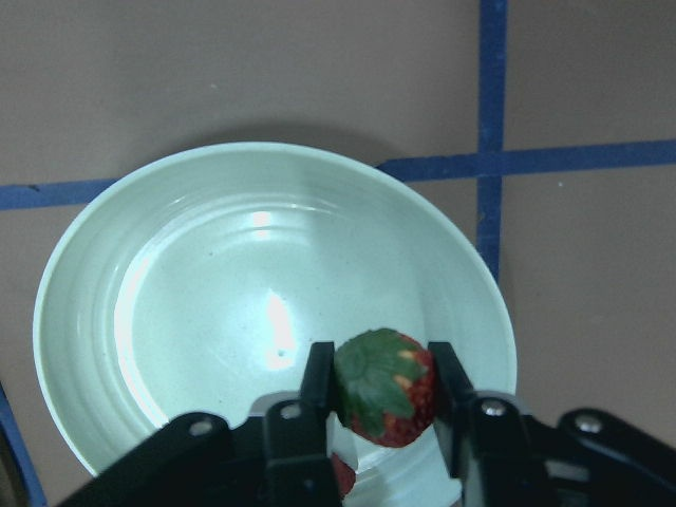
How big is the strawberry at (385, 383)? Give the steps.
Actual size: about 3.1 cm
Opposite edges: (385, 329), (385, 445)
Size in the image = 445 - 329 = 116 px
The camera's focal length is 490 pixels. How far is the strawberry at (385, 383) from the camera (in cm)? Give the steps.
Depth = focal length * actual size / size in the image = 490 * 3.1 / 116 = 13.1 cm
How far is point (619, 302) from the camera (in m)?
0.22
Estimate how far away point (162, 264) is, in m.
0.21
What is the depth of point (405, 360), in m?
0.13
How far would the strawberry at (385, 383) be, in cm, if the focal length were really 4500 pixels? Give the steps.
Depth = focal length * actual size / size in the image = 4500 * 3.1 / 116 = 120.3 cm
